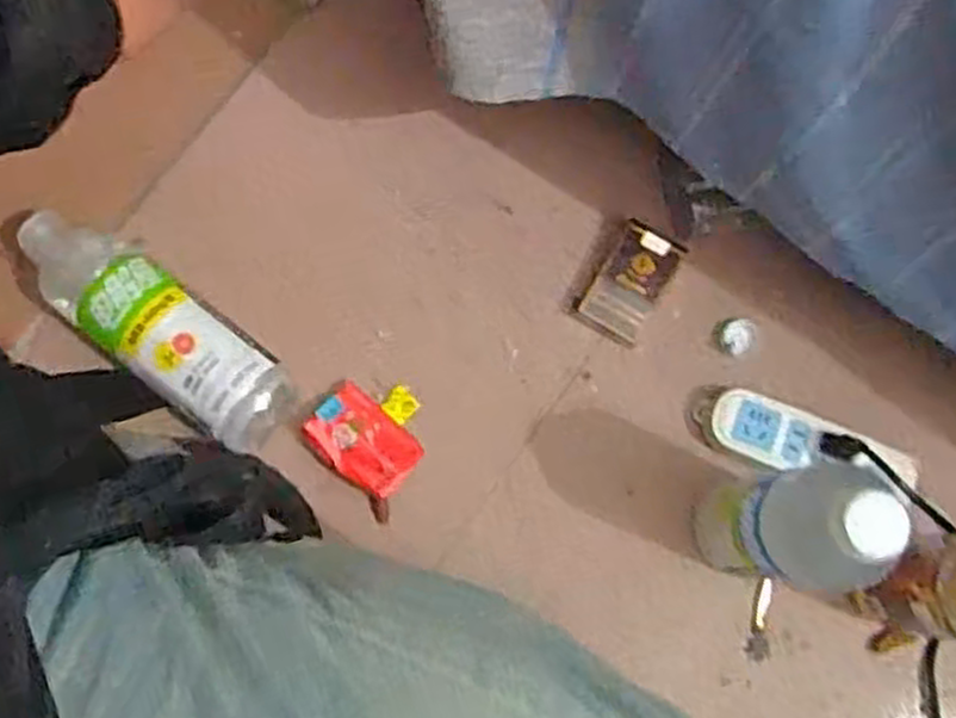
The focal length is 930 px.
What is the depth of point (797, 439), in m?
0.738
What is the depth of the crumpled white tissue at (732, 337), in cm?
78.5
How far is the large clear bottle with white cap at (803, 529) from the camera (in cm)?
63.0
